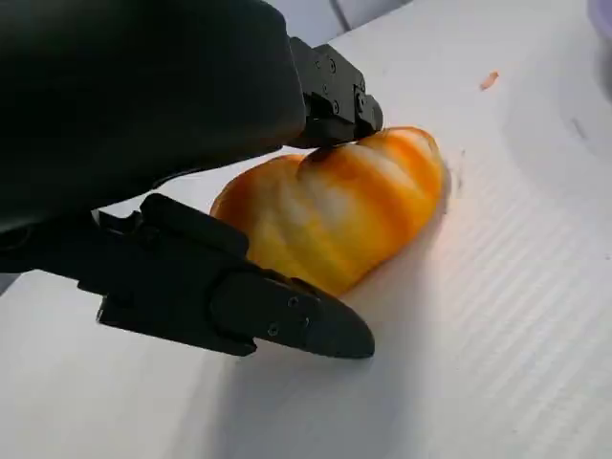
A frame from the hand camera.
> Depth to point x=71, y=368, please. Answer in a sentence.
The depth at point x=71, y=368 is 24 centimeters.
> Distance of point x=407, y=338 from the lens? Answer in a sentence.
Looking through the camera, point x=407, y=338 is about 13 centimeters away.
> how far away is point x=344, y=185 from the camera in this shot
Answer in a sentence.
The range from the camera to point x=344, y=185 is 13 centimeters.
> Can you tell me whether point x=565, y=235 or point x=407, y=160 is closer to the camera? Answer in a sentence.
In the depth comparison of point x=565, y=235 and point x=407, y=160, the closer one is point x=565, y=235.
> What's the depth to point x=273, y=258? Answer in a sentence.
Point x=273, y=258 lies at roughly 13 centimeters from the camera.
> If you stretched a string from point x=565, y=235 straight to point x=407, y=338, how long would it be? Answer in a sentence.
Point x=407, y=338 lies at a distance from point x=565, y=235 of about 6 centimeters.
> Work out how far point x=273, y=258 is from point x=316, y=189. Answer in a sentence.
The distance from point x=273, y=258 to point x=316, y=189 is 3 centimeters.
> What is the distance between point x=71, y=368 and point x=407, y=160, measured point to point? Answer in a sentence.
The distance of point x=71, y=368 from point x=407, y=160 is about 25 centimeters.
